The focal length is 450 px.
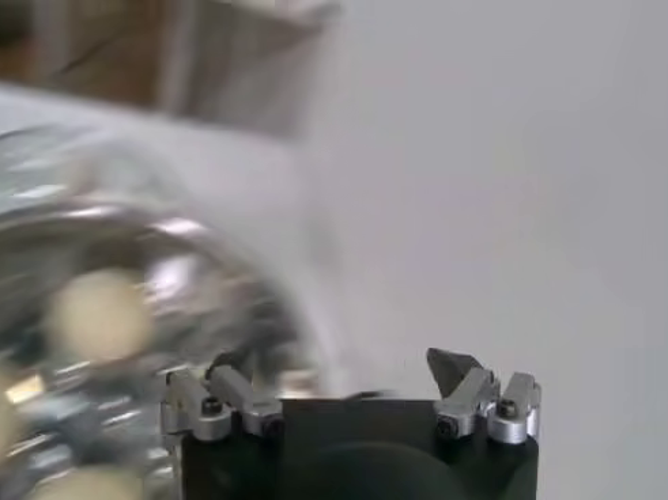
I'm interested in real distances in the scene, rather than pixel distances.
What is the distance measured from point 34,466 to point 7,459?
0.02 metres

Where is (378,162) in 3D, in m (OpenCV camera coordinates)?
(0.060, -0.119, 0.609)

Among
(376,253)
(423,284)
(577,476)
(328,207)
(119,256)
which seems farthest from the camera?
(328,207)

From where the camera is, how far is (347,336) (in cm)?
63.2

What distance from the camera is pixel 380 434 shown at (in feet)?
0.48

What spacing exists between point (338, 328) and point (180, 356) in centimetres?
30.2

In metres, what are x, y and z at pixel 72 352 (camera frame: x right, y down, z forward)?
(-0.205, 0.080, 0.341)

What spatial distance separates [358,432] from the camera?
146 mm

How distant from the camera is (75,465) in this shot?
0.30 m

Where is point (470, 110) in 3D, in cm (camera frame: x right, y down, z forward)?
(14.0, -14.4, 46.4)

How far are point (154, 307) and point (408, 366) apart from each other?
28.5cm

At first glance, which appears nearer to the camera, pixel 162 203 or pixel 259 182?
pixel 162 203

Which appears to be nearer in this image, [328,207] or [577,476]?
[577,476]

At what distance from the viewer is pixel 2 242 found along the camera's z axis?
12.74 inches

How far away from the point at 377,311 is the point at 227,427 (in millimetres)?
444

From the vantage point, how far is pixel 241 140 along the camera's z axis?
2.637 feet

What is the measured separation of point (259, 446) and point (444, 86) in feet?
1.53

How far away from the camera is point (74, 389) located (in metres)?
0.33

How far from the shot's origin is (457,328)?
1.467ft

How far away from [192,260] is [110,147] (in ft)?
1.30

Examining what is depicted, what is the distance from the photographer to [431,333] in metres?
0.48

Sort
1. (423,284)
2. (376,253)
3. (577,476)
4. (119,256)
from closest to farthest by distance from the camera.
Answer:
(577,476)
(119,256)
(423,284)
(376,253)

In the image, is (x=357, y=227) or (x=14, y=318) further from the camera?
(x=357, y=227)
